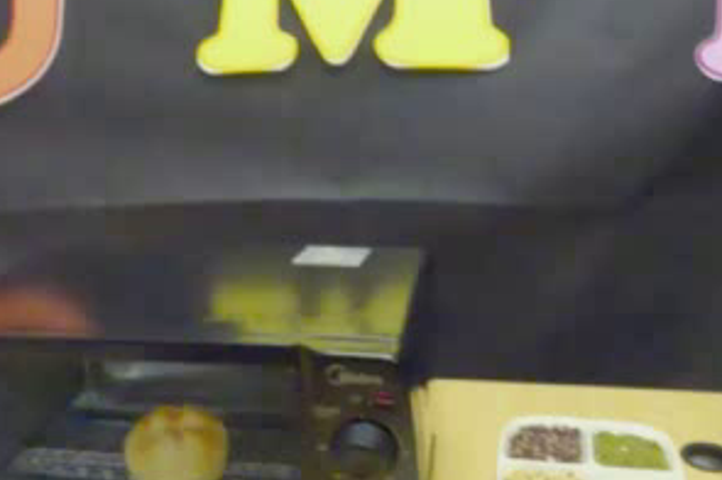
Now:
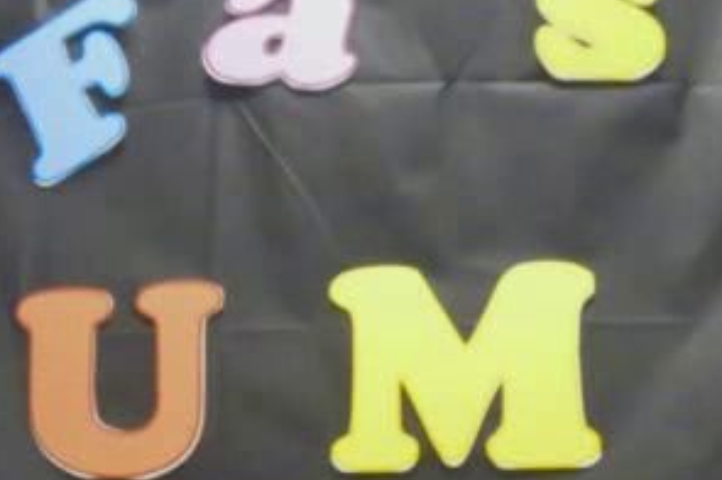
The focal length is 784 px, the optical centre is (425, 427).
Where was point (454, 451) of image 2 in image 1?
[337, 48]
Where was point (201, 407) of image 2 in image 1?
[59, 22]
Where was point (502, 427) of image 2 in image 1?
[395, 24]
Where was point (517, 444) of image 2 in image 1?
[411, 42]
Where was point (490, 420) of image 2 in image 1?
[381, 16]
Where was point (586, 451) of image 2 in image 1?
[491, 52]
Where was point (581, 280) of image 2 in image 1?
out of view
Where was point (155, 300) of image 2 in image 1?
out of view
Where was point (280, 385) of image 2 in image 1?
out of view
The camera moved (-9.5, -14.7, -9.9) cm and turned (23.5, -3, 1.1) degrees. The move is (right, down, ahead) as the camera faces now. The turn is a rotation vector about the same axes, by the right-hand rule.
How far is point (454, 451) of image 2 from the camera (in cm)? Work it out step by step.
Same point in image 1: (337, 48)
Lens distortion: too large to triangulate
Depth by eye ≈ 100.4 cm
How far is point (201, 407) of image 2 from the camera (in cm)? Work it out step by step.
Same point in image 1: (59, 22)
Lens distortion: too large to triangulate
Depth by eye ≈ 100.3 cm
